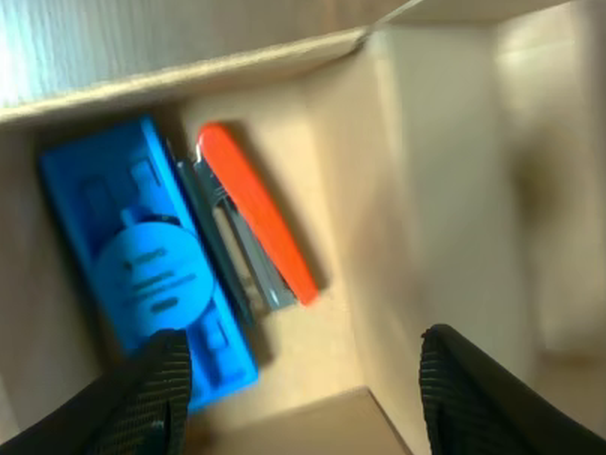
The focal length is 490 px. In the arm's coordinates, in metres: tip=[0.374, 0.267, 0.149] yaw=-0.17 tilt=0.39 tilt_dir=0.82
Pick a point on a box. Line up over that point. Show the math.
Box: pixel (414, 119)
Where the gripper would land: (236, 222)
Gap right in the image ≈ 0.057 m
Gap up in the image ≈ 0.049 m
Image right, in the arm's axes = (cos(yaw), sin(yaw)) = (cos(-0.17), sin(-0.17)) = (0.986, -0.169)
Image up, in the arm's axes = (-sin(yaw), cos(yaw)) = (0.169, 0.986)
Move = gap right × image right + gap up × image up = 0.057 × (0.986, -0.169) + 0.049 × (0.169, 0.986) = (0.064, 0.039) m
Goal = tip + move = (0.374, 0.267) + (0.064, 0.039) = (0.438, 0.306) m
Distance to move = √(0.064² + 0.039²) = 0.075 m
Already lined up (within 0.02 m)? 0.075 ≥ 0.02, so no
